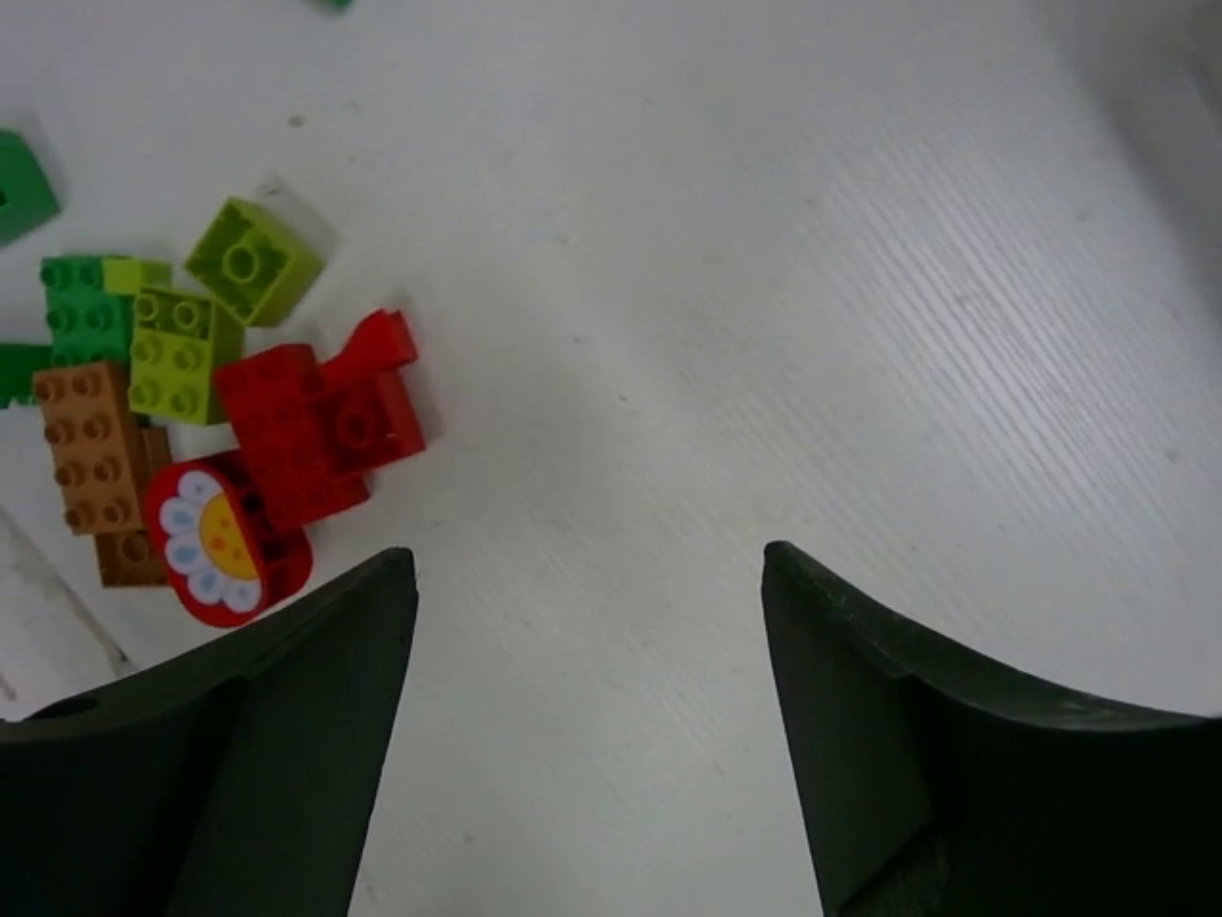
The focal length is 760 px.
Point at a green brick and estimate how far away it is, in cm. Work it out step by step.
Location: (249, 258)
Edges: (222, 302), (283, 226)
Apparent size = √((283 − 222)² + (302 − 226)²) = 97 px
Actual size ≈ 3.4 cm
Depth = focal length × actual size / apparent size = 760 × 3.4 / 97 = 26.6 cm
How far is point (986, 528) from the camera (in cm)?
25.9
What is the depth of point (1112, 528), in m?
0.25
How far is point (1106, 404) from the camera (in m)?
0.25
